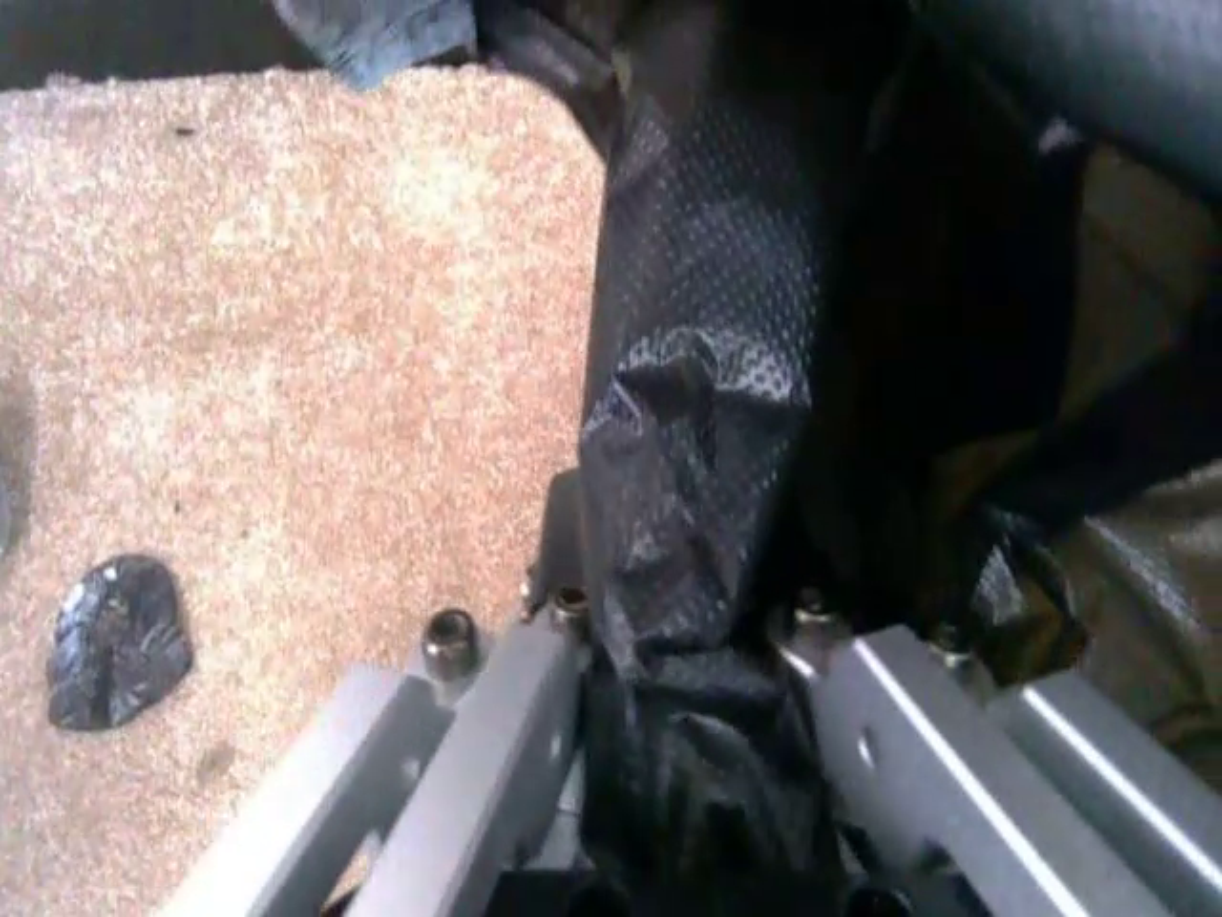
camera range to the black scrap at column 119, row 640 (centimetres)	29.2
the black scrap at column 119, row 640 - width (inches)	2.5
